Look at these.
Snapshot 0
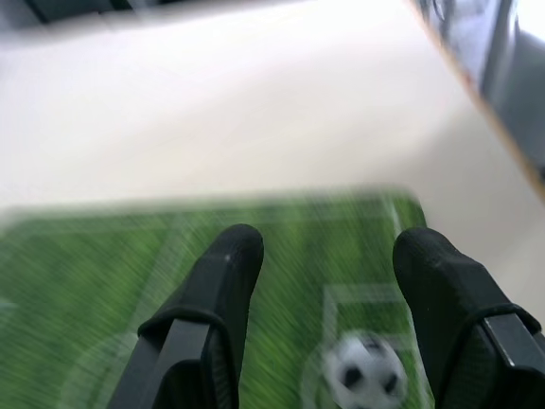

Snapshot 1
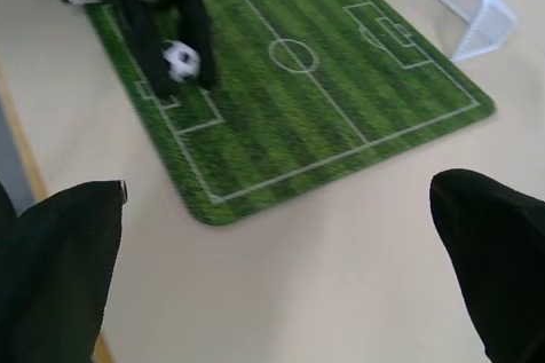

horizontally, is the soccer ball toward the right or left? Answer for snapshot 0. right
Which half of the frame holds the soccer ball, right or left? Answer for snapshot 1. left
